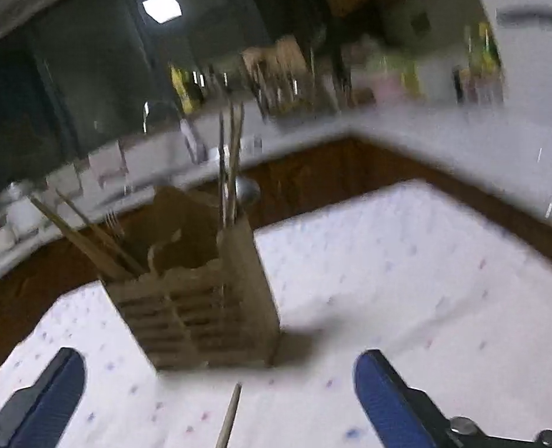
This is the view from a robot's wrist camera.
Report the depth value at the surface at column 405, row 417.
Answer: 3.0 in
Say how far the surface at column 81, row 445 is from the surface at column 334, row 224.
Answer: 19.1 in
Could you figure out which of the surface at column 175, row 50 and the surface at column 334, row 224 is farther away?
Answer: the surface at column 175, row 50
Is the surface at column 81, row 445 further away from the camera than the surface at column 423, row 255?
Answer: no
Tell me how far into the scene the surface at column 34, row 443 sits, measured from the camera.
Answer: 2.4 in
How far is the surface at column 112, row 65 from where the picture was taken?
Answer: 72.8 in
Estimate, in the real 3D scene, the distance from the surface at column 423, row 255 to the surface at column 34, row 443.
Answer: 16.8 in
